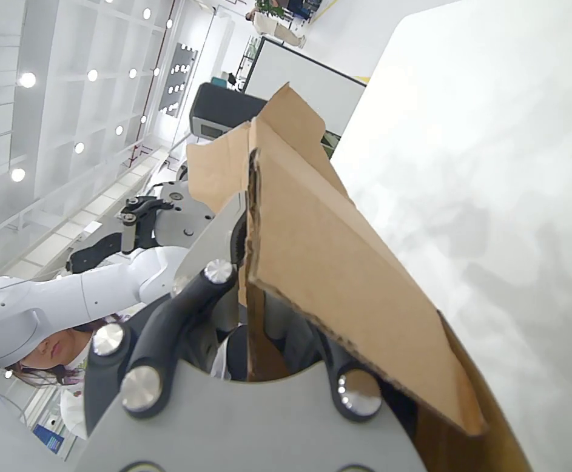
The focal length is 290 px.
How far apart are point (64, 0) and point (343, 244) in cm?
561.6

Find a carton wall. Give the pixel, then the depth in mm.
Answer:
[332,257], 76 mm

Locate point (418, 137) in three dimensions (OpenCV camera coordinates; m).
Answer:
(0.160, -0.118, 0.338)

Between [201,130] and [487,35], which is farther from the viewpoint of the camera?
[487,35]

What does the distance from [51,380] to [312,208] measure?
1.093 metres

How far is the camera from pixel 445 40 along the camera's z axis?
1.067ft

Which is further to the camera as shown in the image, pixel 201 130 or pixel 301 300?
pixel 201 130

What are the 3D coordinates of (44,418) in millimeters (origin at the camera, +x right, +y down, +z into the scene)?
(-3109, 2392, 3664)

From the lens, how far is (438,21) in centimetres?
34.8

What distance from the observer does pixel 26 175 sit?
164.17 inches

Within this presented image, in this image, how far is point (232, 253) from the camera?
0.095m

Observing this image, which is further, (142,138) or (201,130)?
(142,138)

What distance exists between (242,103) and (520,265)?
22.1 cm

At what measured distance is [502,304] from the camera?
20.9 centimetres

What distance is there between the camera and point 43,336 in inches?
19.18

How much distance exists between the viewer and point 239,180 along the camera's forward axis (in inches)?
5.56

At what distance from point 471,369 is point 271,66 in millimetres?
1590

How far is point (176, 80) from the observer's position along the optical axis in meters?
5.681
